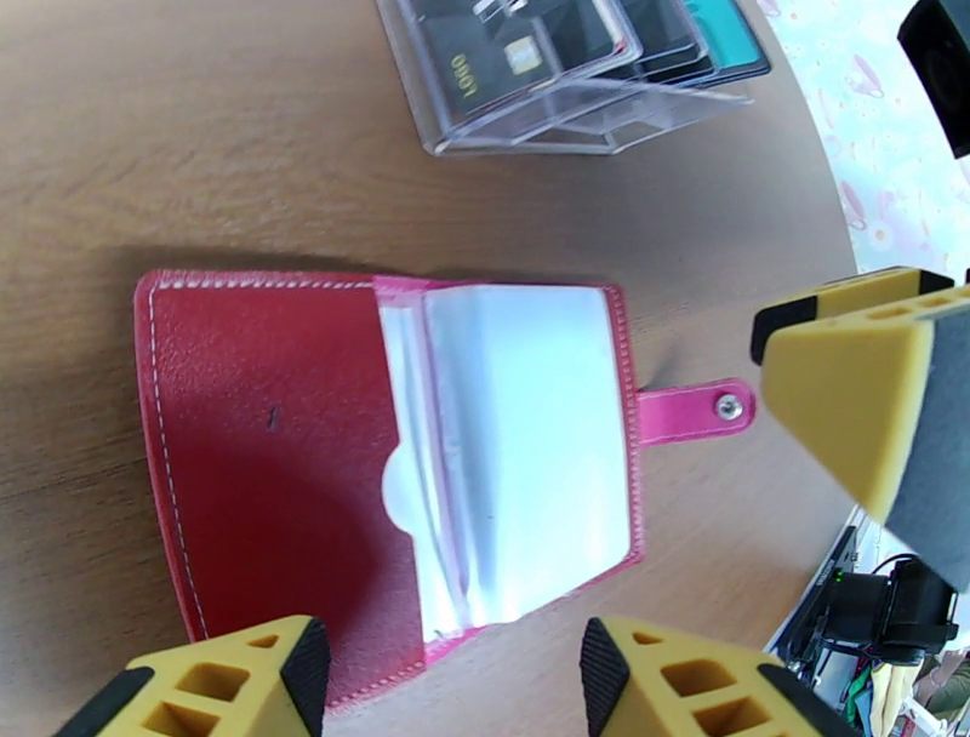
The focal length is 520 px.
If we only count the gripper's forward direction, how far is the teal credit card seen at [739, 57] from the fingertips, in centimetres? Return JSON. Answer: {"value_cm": 10.9}
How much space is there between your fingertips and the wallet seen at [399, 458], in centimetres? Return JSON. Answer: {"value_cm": 4.7}
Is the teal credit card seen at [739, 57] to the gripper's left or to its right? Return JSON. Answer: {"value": "right"}
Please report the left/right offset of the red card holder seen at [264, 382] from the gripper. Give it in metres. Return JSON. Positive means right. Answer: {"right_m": -0.045}
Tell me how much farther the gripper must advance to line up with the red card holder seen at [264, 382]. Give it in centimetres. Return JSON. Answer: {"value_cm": 3.4}
